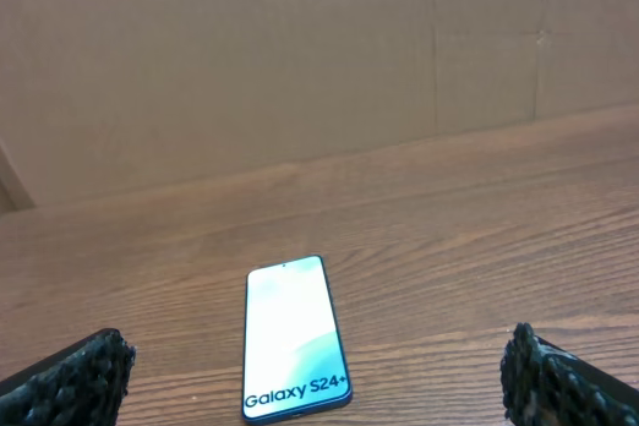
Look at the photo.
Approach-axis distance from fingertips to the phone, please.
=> roughly 13.4 cm
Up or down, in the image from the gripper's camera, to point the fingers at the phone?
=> down
